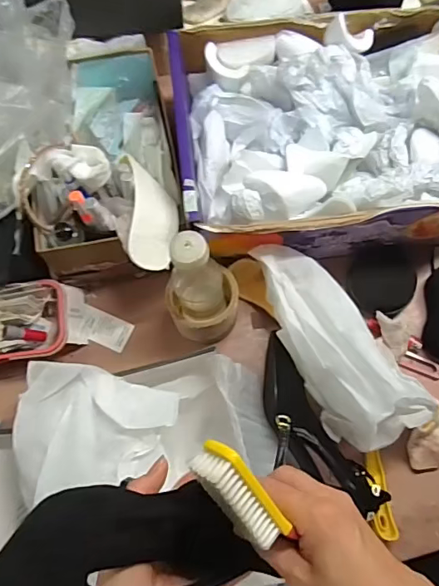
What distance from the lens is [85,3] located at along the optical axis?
0.646 m

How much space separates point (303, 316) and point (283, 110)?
0.296m

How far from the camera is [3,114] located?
0.551 metres

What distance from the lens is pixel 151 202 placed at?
1.909 feet

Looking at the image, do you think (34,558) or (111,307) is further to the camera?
(111,307)

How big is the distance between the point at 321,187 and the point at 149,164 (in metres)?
0.256

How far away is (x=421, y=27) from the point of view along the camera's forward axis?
66.2cm

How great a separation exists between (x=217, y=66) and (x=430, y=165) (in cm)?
31.9

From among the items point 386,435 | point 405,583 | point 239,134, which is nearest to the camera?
point 405,583

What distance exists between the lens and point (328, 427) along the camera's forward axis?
0.586 meters

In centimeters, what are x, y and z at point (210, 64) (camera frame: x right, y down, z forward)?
(-1.1, -31.6, 66.5)

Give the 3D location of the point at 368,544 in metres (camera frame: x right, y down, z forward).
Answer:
(0.098, 0.164, 0.309)

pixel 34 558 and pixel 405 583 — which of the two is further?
pixel 405 583

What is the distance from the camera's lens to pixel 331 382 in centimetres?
54.8

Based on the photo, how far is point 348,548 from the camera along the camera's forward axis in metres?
0.304

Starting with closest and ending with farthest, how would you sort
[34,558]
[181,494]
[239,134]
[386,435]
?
[34,558] < [181,494] < [386,435] < [239,134]

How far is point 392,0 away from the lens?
0.783 m

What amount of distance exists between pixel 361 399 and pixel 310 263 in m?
0.171

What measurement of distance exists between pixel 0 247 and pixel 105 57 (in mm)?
321

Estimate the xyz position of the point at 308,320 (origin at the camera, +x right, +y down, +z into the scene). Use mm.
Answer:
(105, 32, 557)

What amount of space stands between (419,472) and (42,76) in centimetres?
68.0

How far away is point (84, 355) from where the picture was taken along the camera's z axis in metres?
0.659

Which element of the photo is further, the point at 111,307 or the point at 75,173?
the point at 111,307
